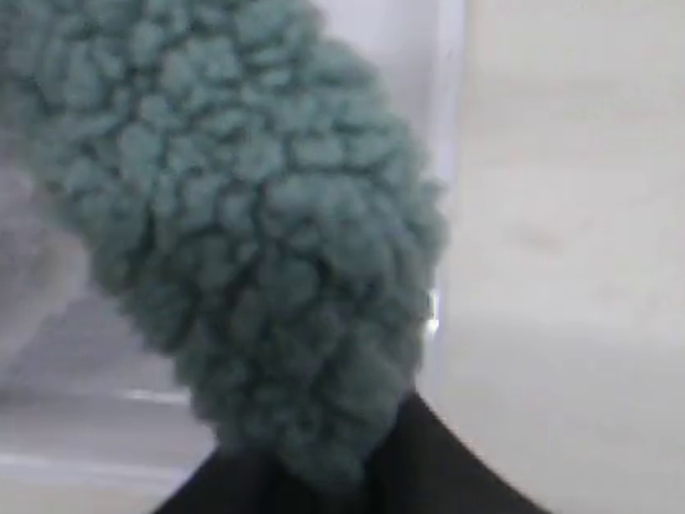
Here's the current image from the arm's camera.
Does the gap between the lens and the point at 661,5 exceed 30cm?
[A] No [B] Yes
[A]
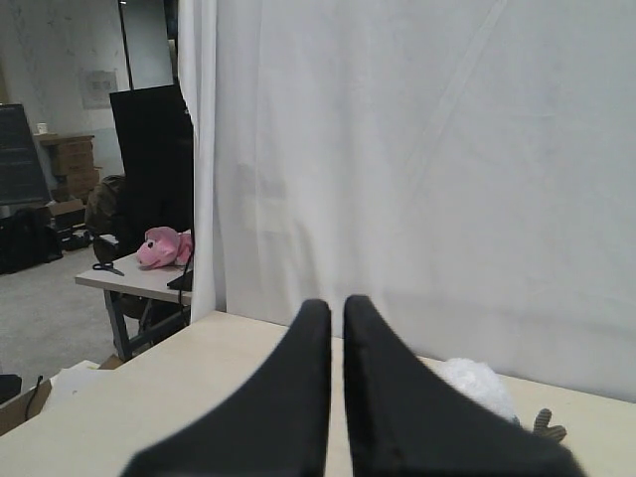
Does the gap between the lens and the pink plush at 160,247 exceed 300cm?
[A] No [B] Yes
[A]
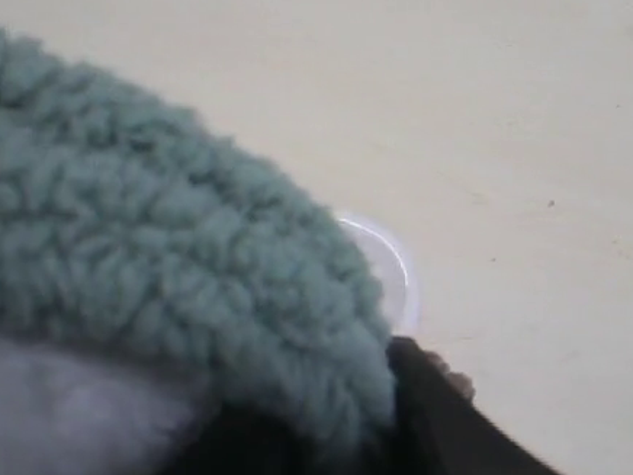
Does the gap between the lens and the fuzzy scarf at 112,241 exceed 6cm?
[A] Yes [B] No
[A]
